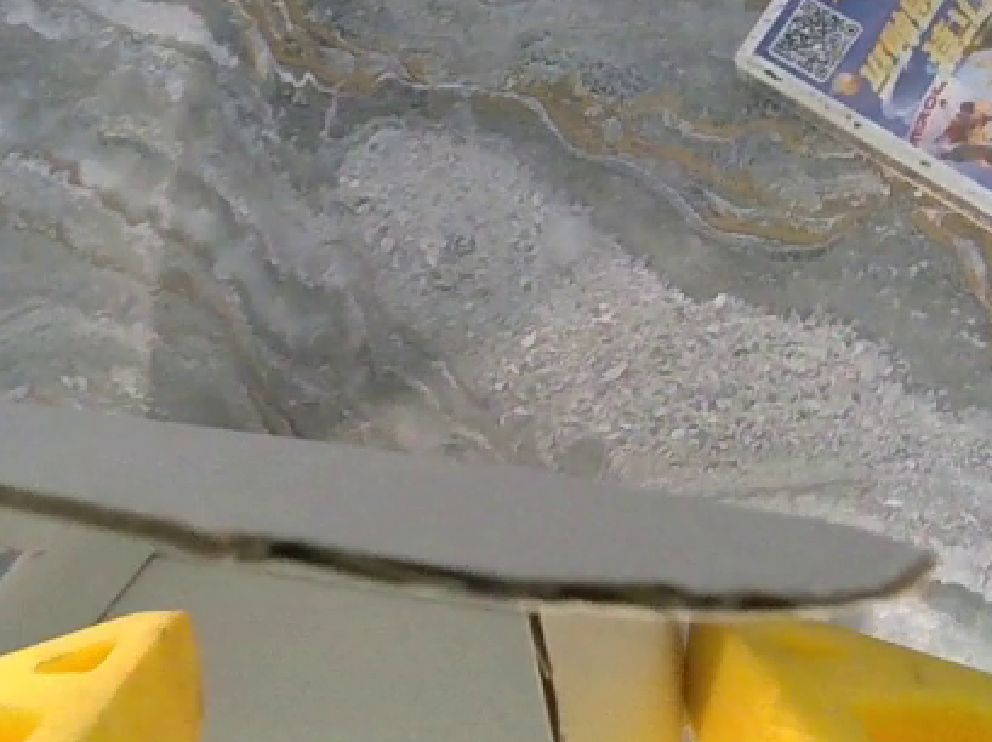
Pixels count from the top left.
For the TCP to reach the paper box seen at (445, 687), what translation is needed in the TCP frame?
a: 0.3 cm right / 11.9 cm up / 10.4 cm forward
b: 0.3 cm right / 11.9 cm down / 10.4 cm forward
-> b
